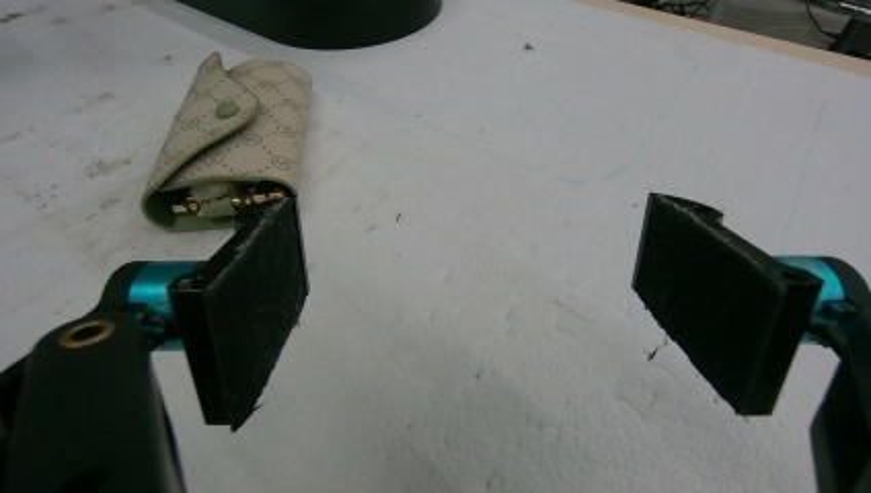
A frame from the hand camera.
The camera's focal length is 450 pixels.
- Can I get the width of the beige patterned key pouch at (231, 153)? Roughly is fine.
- 57 millimetres.
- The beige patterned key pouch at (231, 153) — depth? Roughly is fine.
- 188 millimetres.
